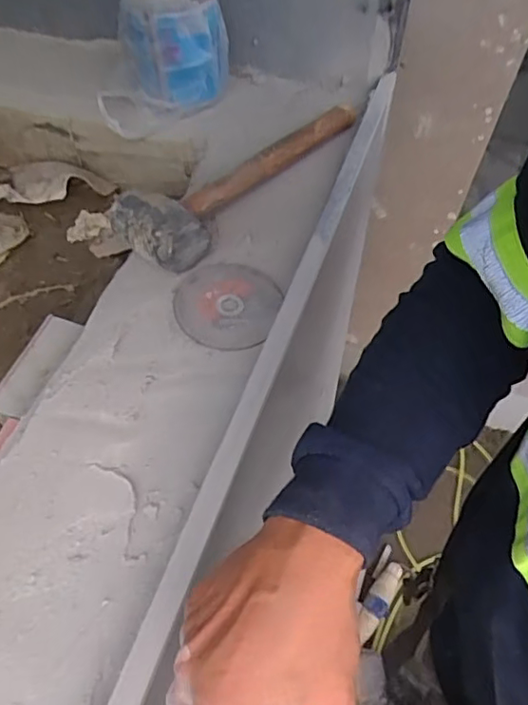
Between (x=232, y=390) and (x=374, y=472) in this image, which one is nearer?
(x=374, y=472)

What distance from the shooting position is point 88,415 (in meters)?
0.475

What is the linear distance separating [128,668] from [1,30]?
943mm

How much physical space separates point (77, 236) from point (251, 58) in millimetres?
345

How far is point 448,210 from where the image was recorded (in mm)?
1079

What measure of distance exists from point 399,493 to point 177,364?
0.864 ft

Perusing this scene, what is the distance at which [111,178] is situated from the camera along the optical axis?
0.823 meters

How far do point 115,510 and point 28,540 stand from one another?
6.4 cm

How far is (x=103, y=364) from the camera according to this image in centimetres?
50.8

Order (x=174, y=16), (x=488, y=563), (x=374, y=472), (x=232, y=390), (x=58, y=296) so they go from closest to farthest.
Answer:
1. (x=374, y=472)
2. (x=488, y=563)
3. (x=232, y=390)
4. (x=174, y=16)
5. (x=58, y=296)

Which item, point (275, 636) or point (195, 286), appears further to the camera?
point (195, 286)

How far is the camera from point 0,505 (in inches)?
16.99

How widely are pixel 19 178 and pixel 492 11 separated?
0.757m

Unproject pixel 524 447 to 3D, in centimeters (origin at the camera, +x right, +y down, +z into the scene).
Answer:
(14.9, 5.4, 32.3)

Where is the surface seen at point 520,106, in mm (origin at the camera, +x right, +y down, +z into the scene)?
(418, -399, 920)

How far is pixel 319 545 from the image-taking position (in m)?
0.280

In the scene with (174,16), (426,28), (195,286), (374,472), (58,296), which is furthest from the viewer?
(426,28)

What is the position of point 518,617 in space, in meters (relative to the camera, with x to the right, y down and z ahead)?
(0.138, 0.143, 0.305)

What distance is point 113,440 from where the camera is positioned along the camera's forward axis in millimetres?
463

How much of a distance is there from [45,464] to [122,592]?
0.122 meters

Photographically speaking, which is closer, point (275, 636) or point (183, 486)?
point (275, 636)

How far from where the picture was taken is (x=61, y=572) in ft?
1.326

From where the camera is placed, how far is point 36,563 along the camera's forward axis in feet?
1.333
